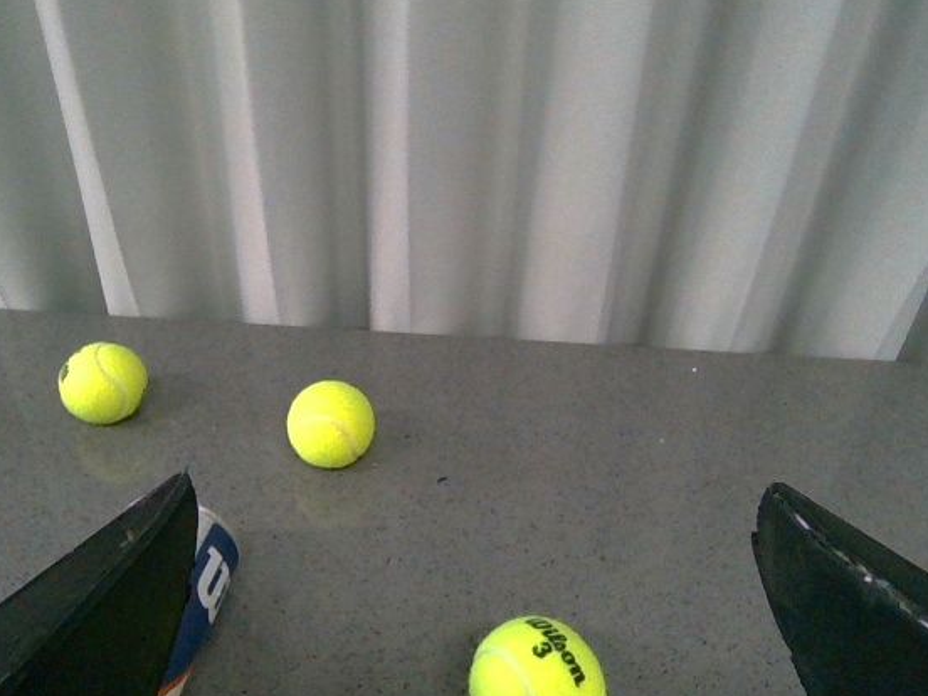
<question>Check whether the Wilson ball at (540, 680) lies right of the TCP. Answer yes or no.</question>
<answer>Yes.</answer>
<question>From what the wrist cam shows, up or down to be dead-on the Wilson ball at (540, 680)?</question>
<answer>Down.</answer>
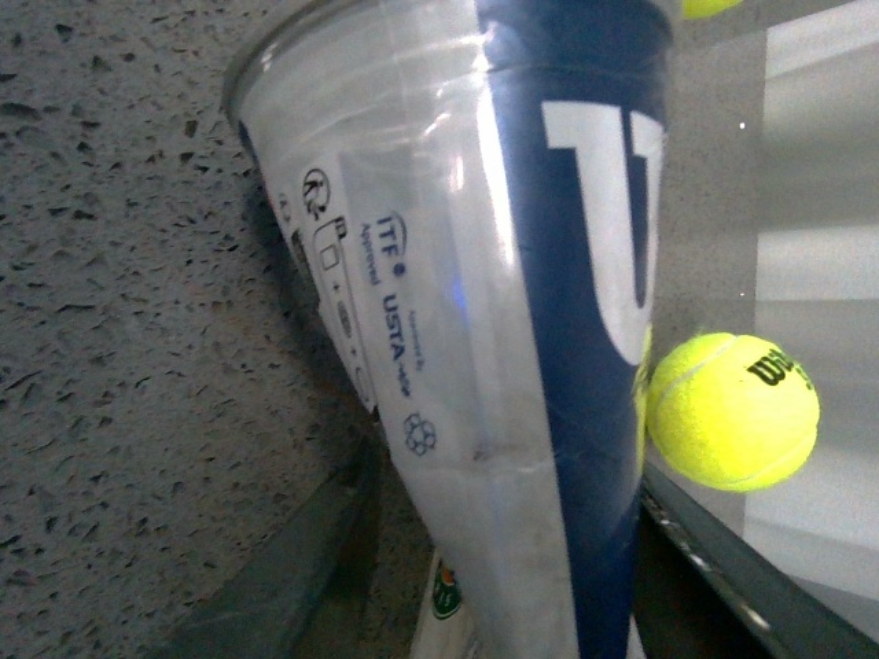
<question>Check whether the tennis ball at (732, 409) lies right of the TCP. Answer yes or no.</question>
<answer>Yes.</answer>
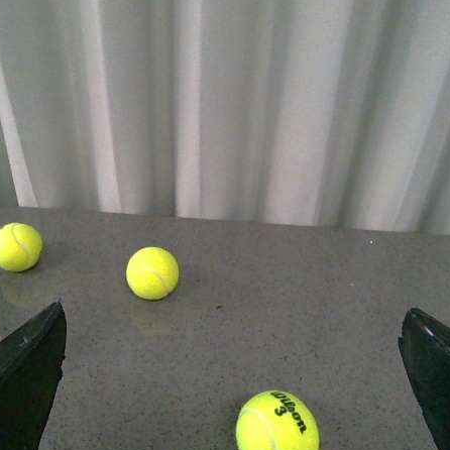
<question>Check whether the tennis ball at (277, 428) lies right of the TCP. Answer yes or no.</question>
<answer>Yes.</answer>
